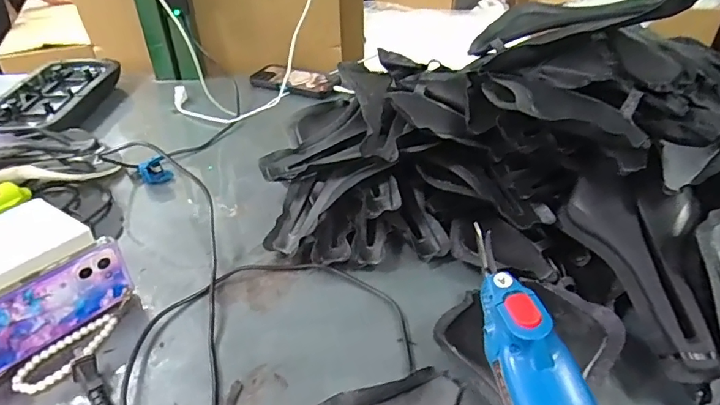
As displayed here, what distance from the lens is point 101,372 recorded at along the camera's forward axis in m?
0.45

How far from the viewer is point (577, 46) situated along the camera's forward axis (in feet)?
1.87

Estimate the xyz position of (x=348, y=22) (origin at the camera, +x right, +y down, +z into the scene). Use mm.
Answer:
(-24, -365, 992)

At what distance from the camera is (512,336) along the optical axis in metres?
0.25

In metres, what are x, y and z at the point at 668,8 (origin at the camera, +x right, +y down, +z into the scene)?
(0.335, -0.210, 0.529)

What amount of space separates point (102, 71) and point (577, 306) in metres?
0.89

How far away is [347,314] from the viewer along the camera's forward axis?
0.49 m

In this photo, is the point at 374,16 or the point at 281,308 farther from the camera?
the point at 374,16

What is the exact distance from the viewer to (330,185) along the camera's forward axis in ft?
1.92

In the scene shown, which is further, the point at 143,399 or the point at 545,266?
the point at 545,266

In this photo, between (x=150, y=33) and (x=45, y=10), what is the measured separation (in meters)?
1.64

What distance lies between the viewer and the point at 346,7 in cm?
96.1

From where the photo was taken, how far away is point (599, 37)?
554mm

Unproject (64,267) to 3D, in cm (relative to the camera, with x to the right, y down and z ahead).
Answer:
(-27.2, 5.9, 45.0)

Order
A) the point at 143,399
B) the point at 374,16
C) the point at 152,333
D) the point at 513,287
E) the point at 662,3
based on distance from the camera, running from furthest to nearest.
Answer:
the point at 374,16 > the point at 662,3 > the point at 152,333 > the point at 143,399 > the point at 513,287

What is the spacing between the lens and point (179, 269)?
2.331 feet

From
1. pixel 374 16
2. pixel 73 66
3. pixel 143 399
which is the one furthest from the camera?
pixel 374 16

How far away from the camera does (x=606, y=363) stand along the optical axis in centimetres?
40.9

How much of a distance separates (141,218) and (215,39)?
0.44m

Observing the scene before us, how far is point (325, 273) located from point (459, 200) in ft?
0.59

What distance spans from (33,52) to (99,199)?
1438 millimetres

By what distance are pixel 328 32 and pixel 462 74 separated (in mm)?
450

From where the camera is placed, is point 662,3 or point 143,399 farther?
point 662,3
